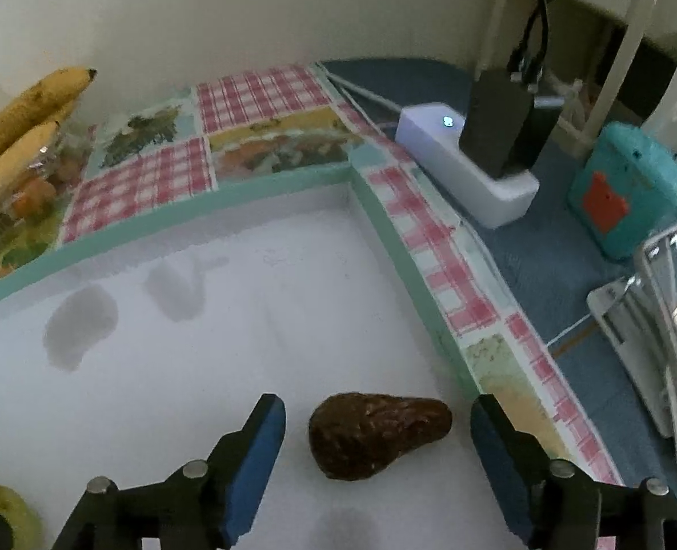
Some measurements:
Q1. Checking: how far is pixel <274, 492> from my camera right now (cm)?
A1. about 12.0 cm

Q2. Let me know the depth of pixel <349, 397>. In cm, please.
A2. about 12.1 cm

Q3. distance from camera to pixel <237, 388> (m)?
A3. about 0.144 m

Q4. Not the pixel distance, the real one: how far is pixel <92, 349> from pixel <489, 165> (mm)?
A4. about 253 mm

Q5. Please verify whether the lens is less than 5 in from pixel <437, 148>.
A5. no

